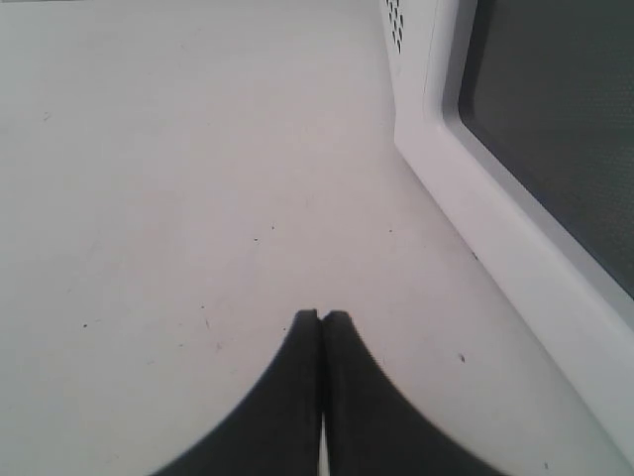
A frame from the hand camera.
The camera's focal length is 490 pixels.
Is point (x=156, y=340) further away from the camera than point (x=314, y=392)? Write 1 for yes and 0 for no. 1
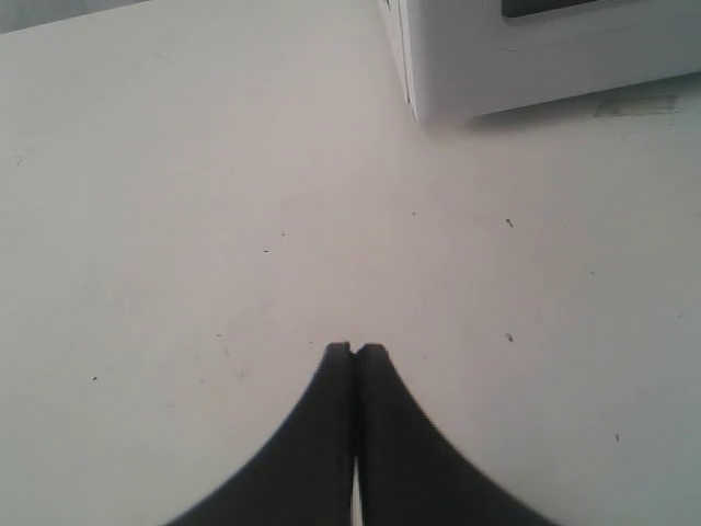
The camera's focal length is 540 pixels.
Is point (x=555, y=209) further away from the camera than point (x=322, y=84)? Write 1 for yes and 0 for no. 0
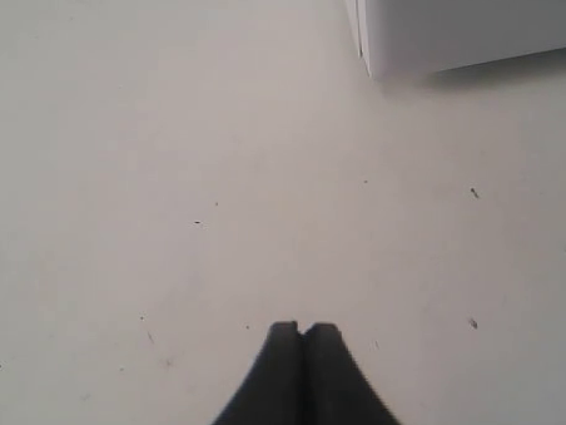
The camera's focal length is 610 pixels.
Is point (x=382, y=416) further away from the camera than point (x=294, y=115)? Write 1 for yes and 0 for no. 0
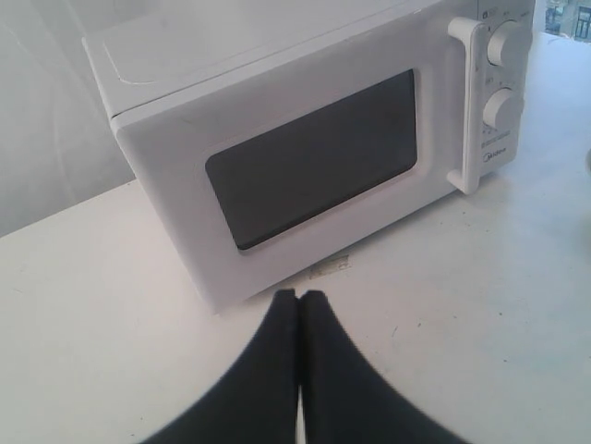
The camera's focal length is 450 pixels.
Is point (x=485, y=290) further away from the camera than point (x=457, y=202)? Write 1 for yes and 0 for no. 0
